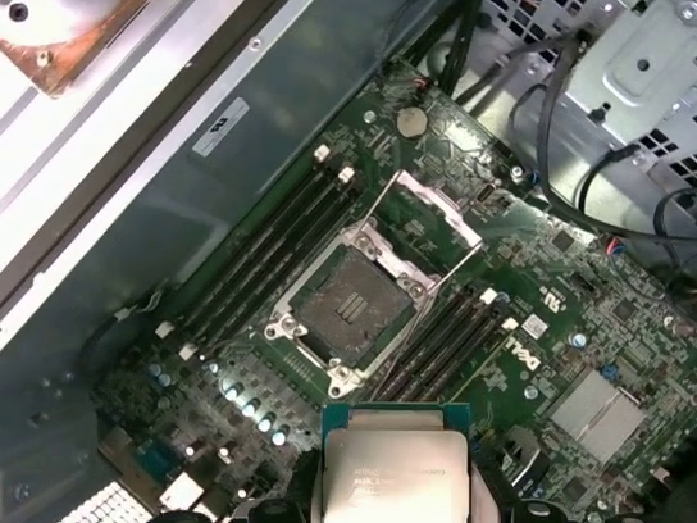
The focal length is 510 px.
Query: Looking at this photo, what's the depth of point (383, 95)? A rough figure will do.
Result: Roughly 33 cm
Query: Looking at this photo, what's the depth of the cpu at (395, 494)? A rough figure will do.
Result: Roughly 15 cm
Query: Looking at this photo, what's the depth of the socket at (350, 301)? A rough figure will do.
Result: Roughly 32 cm
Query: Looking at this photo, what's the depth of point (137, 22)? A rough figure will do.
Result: Roughly 37 cm
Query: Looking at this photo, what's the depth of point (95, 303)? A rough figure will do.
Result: Roughly 25 cm
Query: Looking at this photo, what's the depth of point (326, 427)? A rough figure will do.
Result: Roughly 15 cm
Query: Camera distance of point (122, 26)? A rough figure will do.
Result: Roughly 37 cm
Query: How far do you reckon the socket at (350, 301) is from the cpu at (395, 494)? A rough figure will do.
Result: Roughly 18 cm
